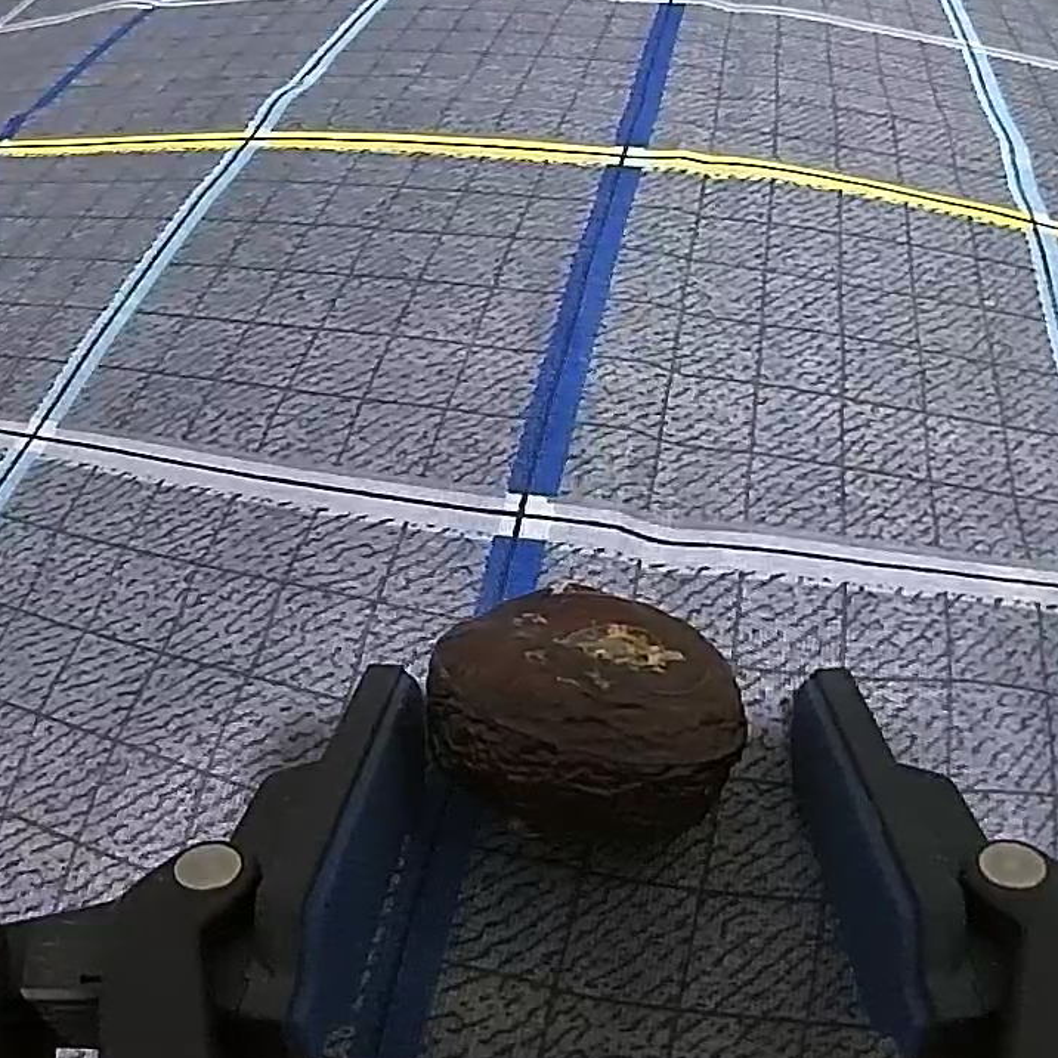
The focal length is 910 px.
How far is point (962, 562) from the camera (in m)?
0.141
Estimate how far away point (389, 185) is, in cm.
20.7
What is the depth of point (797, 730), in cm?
11.3
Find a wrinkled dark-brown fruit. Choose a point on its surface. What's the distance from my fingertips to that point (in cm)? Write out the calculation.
Where the fingertips would meet: at (612, 713), depth: about 12.9 cm
Wrinkled dark-brown fruit: at (581, 710), depth: about 10.3 cm
Ahead = object depth - fingertip depth = 10.3 - 12.9 = -2.6 cm
Right of the fingertips: about -0.4 cm
Down from the fingertips: about -0.8 cm
Distance = sqrt(ahead^2 + right^2 + down^2) = sqrt((-2.6)^2 + (-0.4)^2 + (-0.8)^2) = 2.7 cm
